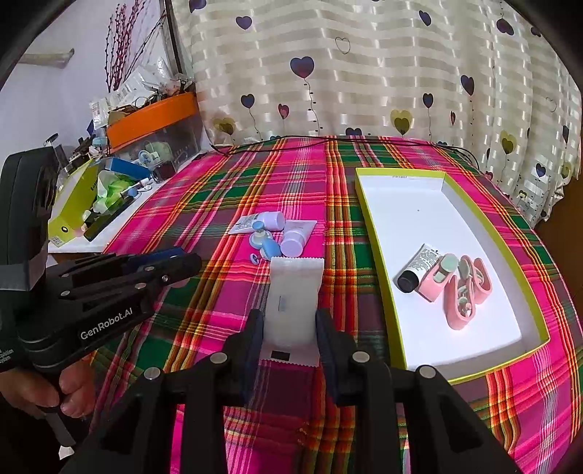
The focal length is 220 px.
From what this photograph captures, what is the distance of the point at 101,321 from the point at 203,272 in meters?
0.161

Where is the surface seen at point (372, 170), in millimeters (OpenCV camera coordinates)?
(118, -122, 285)

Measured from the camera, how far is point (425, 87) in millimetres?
386

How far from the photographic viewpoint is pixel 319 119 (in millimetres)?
532

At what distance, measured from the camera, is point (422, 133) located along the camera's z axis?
1.600 feet

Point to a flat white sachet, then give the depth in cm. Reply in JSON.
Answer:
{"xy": [294, 299], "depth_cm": 13.1}

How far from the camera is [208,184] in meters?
0.413

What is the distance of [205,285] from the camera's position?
22.2 centimetres

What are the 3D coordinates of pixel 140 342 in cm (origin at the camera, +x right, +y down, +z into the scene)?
(-15.2, 8.8, 17.8)

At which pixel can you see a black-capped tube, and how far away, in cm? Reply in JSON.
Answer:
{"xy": [419, 268], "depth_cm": 17.0}

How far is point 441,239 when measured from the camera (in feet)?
0.700

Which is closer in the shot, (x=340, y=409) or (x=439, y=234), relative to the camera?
(x=340, y=409)

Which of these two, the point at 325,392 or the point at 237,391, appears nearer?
the point at 237,391

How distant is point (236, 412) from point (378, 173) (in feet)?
1.065

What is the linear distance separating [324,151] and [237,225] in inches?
11.54

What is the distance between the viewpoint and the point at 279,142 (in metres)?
0.548

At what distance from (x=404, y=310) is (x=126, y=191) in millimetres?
660

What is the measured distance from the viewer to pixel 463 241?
8.12 inches

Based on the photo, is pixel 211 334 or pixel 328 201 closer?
pixel 211 334
